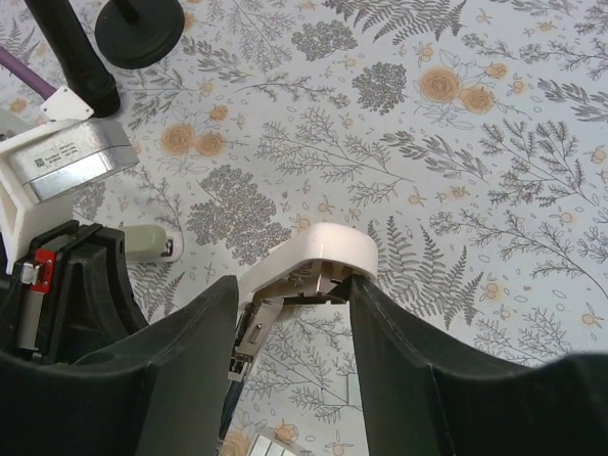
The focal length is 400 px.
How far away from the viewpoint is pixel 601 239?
1.158 feet

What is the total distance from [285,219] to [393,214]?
0.106 m

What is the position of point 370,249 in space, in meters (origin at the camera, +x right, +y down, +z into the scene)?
(0.024, 0.008, 0.147)

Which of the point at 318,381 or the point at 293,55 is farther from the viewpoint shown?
the point at 293,55

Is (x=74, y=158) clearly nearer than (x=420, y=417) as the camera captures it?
No

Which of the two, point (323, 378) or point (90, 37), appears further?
point (90, 37)

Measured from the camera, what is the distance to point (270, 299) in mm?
175

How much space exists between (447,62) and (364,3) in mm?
121

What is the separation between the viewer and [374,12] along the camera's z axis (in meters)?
0.451

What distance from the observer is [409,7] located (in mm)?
446

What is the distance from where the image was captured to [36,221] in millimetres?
172

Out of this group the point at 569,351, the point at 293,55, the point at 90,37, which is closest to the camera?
the point at 569,351

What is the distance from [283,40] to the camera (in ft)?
1.513

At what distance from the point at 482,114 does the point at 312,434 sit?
1.125 ft

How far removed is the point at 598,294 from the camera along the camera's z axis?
0.342 metres

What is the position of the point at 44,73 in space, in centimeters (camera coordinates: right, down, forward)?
(-33.5, -20.0, 50.9)

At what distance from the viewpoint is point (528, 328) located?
343mm

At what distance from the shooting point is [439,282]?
365 millimetres

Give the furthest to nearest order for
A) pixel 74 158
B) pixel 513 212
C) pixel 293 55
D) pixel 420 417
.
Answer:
pixel 293 55 → pixel 513 212 → pixel 74 158 → pixel 420 417

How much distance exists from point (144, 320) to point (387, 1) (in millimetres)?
423

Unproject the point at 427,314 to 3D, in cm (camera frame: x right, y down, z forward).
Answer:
(11.0, 7.7, 35.9)

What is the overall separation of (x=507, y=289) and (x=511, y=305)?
14mm

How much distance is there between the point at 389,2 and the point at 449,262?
0.299 metres
